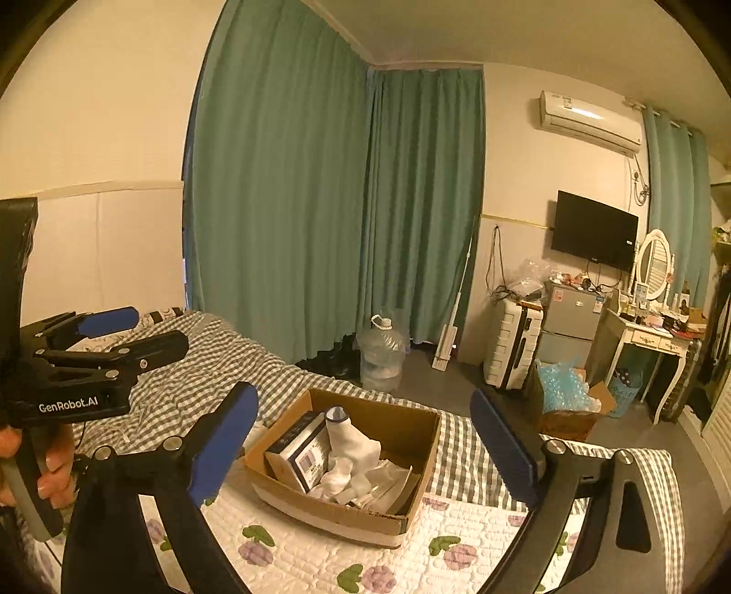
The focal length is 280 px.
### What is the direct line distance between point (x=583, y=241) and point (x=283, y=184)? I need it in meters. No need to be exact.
2.0 m.

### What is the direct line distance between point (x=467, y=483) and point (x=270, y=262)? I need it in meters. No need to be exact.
1.3 m.

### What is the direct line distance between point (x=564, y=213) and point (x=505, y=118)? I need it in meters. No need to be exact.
0.8 m.

